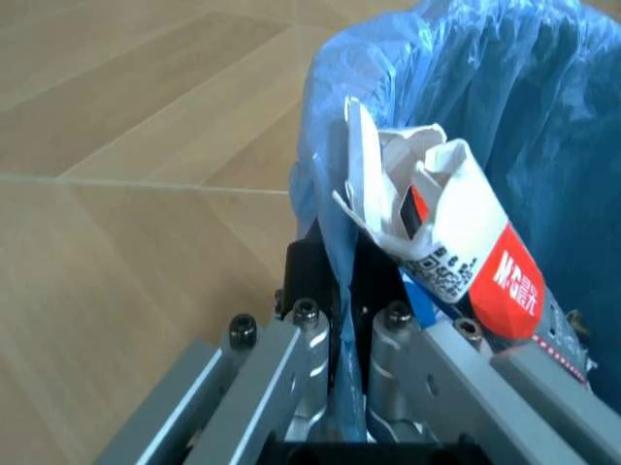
The spot at pixel 105,202 further away than the spot at pixel 465,107?
Yep.
Need depth of the spot at pixel 476,112 from the camera.
Roughly 19.1 centimeters.
need distance the spot at pixel 36,67 to the spot at pixel 105,202
Roughly 26.9 centimeters.
What distance separates the spot at pixel 60,419 from the spot at pixel 465,107?
Roughly 48.6 centimeters.
Kindly provide the distance between the spot at pixel 220,127 and the spot at pixel 24,151.
Roughly 30.2 centimeters.
Depth estimate for the spot at pixel 60,419, please.
Roughly 37.2 centimeters.
From this vantage point, how far off is the spot at pixel 36,67?
Roughly 55.8 centimeters.
